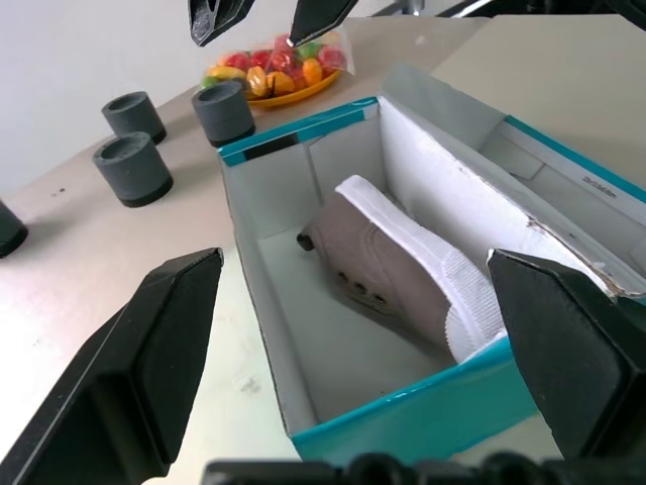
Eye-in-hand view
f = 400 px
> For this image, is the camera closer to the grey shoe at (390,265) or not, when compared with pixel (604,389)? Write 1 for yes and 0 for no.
0
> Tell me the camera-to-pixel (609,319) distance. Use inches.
2.6 inches
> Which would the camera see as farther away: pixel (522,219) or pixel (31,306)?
Pixel (31,306)
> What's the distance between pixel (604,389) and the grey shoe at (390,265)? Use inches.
6.4 inches
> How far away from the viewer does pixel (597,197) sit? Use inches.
9.3 inches
